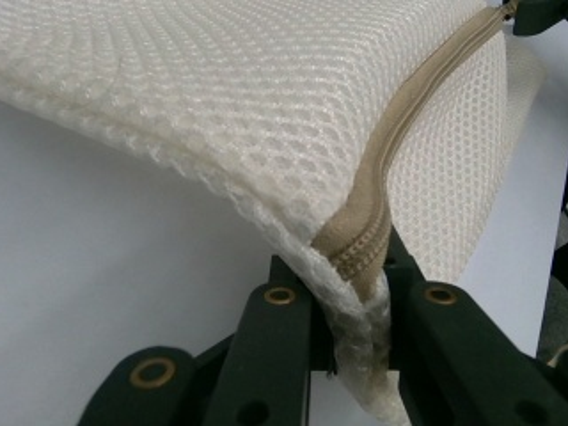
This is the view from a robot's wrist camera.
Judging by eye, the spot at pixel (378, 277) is 76 mm from the camera.
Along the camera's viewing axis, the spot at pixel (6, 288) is 90 mm out.
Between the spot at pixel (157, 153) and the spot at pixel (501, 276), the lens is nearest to the spot at pixel (157, 153).
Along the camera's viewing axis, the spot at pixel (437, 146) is 140 mm out.
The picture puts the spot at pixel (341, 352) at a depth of 79 mm.
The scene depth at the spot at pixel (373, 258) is 76 mm.
